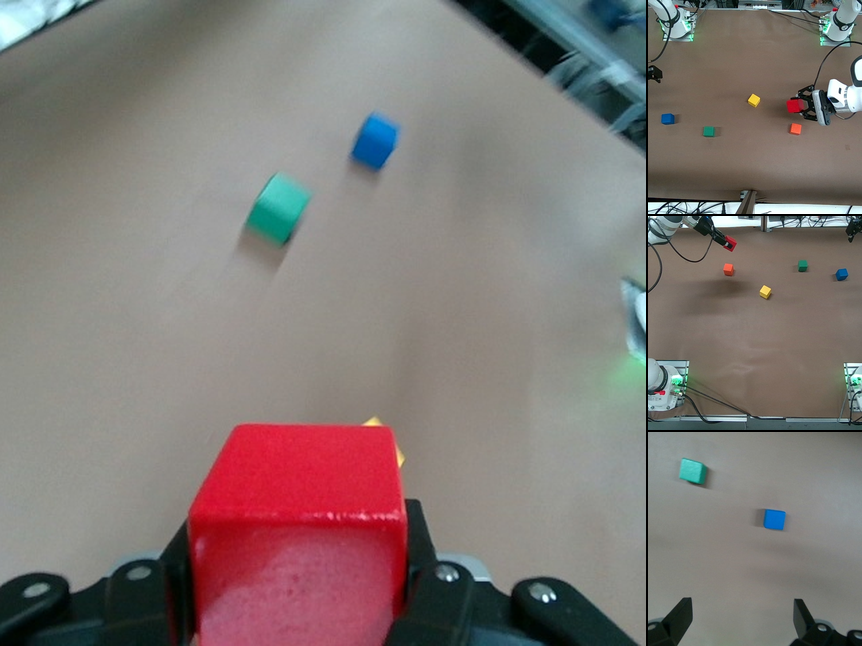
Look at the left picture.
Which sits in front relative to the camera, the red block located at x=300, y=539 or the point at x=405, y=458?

the red block located at x=300, y=539

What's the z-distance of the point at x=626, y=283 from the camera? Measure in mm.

approximately 983 mm

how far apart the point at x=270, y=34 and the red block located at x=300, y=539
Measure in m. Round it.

approximately 0.89 m

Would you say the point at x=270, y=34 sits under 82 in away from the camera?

yes

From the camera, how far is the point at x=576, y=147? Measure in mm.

approximately 1210 mm

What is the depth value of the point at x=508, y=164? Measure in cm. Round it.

approximately 100 cm

